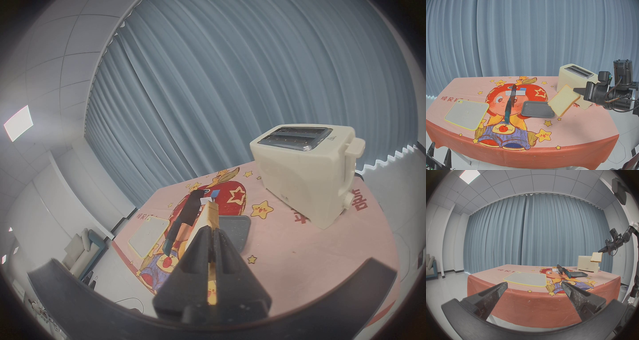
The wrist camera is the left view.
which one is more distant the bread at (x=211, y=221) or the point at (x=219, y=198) the point at (x=219, y=198)
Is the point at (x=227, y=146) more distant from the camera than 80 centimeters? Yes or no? yes
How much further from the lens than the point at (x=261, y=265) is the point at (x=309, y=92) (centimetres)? about 43.2 centimeters
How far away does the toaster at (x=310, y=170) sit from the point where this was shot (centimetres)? about 14.2 centimeters
